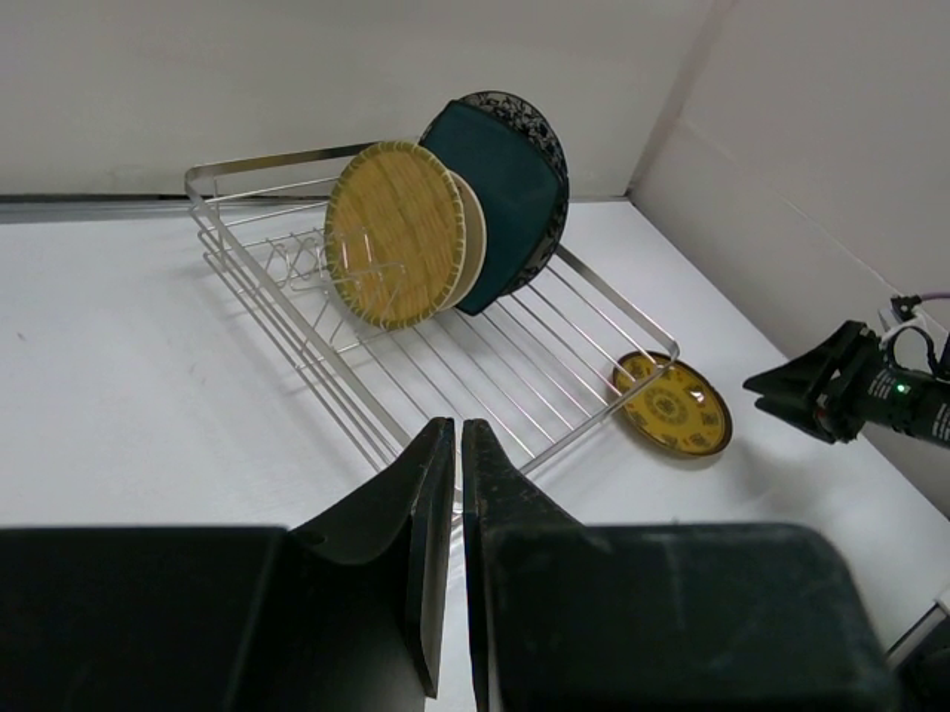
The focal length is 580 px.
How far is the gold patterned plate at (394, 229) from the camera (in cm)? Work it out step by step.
Physical span ≈ 17.3 cm
Opposite edges: (391, 141), (399, 328)
Apparent span = √((399 − 391)² + (328 − 141)²) = 187 px
Distance = focal length × physical span ÷ apparent span = 580 × 17.3 ÷ 187 = 53.7 cm
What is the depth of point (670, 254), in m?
0.921
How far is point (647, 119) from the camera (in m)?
0.949
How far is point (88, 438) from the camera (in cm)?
42.9
